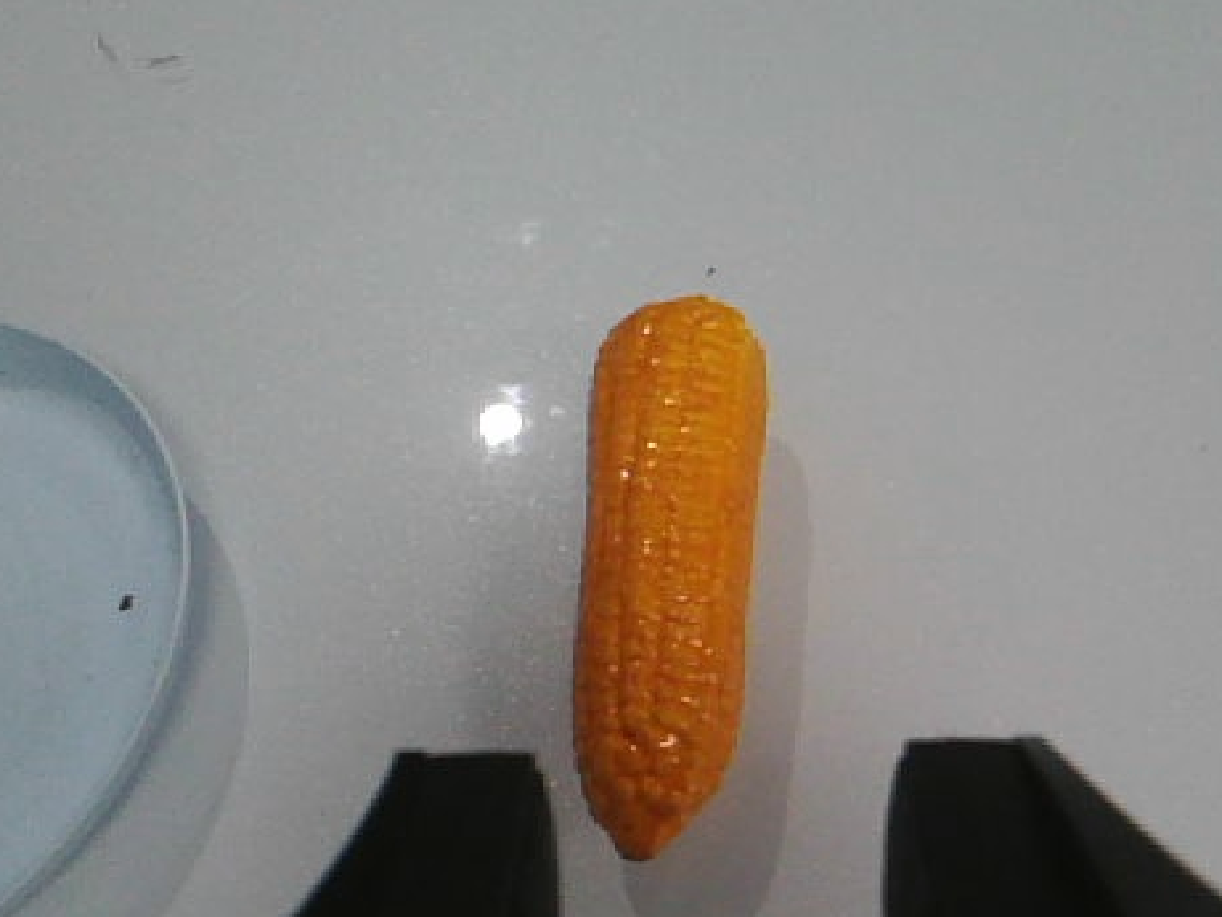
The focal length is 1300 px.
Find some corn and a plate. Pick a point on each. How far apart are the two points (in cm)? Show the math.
Corn: pixel (682, 372), depth: about 31.0 cm
Plate: pixel (22, 539), depth: about 35.1 cm
Gap in the image plane: about 18.1 cm
Depth gap = 35.1 - 31.0 = 4.1 cm
Straight-line distance = sqrt(gap in the image plane^2 + depth gap^2) = sqrt(18.1^2 + 4.1^2) = 18.6 cm
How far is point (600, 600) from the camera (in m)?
0.291
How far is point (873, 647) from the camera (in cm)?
32.6
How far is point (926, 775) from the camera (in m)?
0.108
